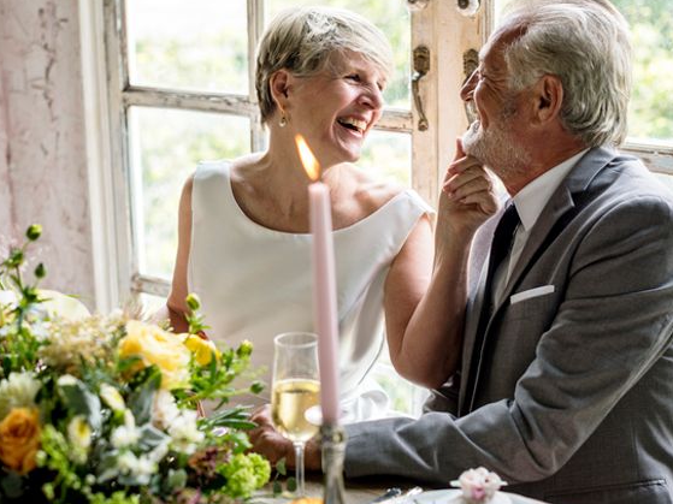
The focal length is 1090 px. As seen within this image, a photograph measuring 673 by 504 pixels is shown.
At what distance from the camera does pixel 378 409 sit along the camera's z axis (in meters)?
2.12

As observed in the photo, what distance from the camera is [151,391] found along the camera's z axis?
1158 millimetres

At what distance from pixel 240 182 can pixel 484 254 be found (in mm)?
592

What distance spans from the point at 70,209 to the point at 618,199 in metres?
1.82

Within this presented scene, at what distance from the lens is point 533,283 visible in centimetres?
171

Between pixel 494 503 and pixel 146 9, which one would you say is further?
pixel 146 9

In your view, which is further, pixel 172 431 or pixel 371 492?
pixel 371 492

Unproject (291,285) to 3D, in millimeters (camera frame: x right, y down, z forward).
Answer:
(-89, 67, 2165)

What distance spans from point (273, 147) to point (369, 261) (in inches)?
12.8

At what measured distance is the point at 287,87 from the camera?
2.12 meters

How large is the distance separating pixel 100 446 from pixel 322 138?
3.62 ft

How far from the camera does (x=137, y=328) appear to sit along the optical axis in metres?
1.18

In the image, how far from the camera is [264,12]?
101 inches

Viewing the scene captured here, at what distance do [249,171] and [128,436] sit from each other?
126 centimetres

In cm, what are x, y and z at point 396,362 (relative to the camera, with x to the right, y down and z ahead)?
(11, 20, 201)

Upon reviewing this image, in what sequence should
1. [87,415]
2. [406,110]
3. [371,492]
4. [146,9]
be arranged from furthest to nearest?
[146,9] > [406,110] > [371,492] > [87,415]

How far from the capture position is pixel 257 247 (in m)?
2.20

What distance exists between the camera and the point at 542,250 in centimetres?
173

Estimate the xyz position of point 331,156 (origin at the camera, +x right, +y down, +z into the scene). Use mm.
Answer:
(-9, -184, 2106)

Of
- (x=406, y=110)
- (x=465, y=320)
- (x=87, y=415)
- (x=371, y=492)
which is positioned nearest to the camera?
(x=87, y=415)

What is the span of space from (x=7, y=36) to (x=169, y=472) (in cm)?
216

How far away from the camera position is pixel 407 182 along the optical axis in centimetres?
244

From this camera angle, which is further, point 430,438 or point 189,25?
point 189,25
